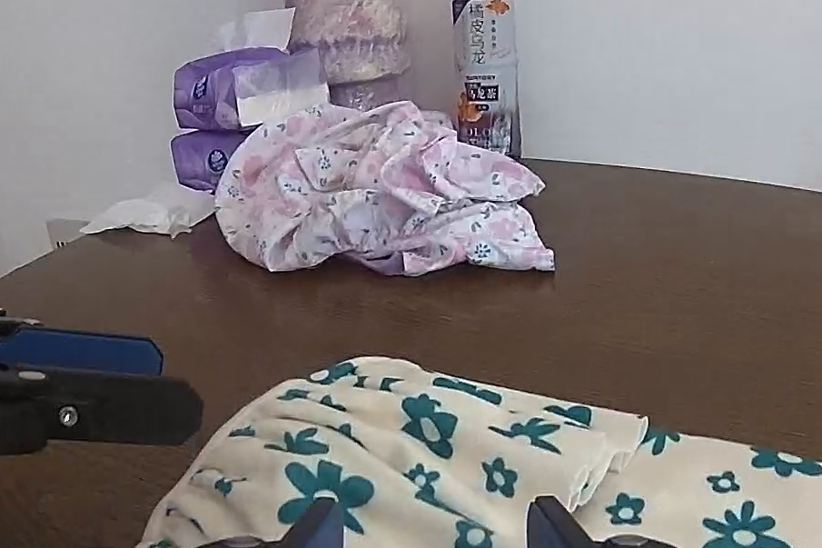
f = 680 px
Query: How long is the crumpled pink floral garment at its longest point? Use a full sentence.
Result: Measured along its longest side, the crumpled pink floral garment is about 260 millimetres.
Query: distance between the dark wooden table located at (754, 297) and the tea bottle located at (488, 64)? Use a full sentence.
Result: The distance separating the dark wooden table and the tea bottle is roughly 374 millimetres.
